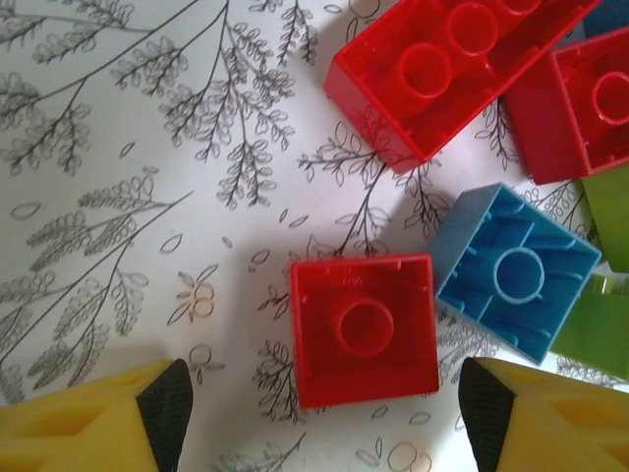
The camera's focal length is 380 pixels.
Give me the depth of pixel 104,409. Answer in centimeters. 6.9 centimeters
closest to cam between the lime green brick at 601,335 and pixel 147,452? pixel 147,452
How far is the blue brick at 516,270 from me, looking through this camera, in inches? 4.0 inches
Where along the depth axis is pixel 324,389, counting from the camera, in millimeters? 85 millimeters
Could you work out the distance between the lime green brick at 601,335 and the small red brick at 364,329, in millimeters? 62 millimeters
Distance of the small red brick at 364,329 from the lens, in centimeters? 8.8 centimeters
